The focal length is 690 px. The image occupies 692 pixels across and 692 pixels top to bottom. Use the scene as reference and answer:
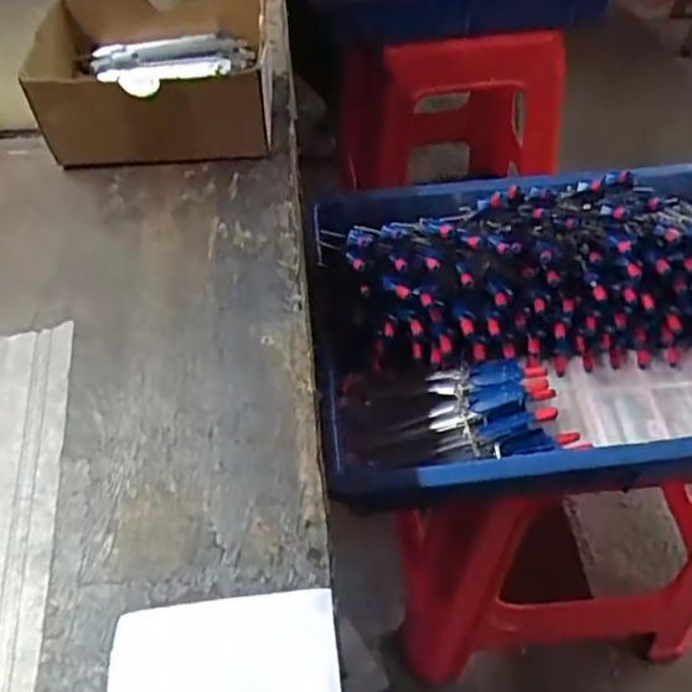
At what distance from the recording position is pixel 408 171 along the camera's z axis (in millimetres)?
1523

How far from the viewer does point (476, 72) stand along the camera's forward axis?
90.5 centimetres

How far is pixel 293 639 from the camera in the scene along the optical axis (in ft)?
0.993

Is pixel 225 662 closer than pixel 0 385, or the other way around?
pixel 225 662

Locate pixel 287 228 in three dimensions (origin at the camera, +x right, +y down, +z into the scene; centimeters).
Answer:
(-3.9, -7.8, 45.9)

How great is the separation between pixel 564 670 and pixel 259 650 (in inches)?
28.60

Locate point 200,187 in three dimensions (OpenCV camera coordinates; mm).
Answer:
(-102, -111, 487)

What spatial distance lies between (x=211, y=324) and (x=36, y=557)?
15.3cm

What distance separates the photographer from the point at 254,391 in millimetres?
386

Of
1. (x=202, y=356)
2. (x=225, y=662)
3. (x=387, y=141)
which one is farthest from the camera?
(x=387, y=141)

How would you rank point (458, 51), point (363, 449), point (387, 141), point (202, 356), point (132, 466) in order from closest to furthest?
point (132, 466)
point (202, 356)
point (363, 449)
point (458, 51)
point (387, 141)

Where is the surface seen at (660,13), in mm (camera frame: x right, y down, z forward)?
(823, -871, 1763)

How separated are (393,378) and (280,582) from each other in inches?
9.76

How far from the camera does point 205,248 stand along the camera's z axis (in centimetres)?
45.0

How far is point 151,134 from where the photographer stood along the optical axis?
18.72 inches

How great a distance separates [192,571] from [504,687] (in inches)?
27.65

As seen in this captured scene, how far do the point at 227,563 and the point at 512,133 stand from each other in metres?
1.103

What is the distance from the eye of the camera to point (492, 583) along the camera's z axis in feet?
2.506

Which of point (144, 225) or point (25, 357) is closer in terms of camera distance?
point (25, 357)

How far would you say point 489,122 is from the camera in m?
1.194

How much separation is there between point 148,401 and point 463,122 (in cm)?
99.6

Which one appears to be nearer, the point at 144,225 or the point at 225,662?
the point at 225,662

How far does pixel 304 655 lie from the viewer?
0.299 metres
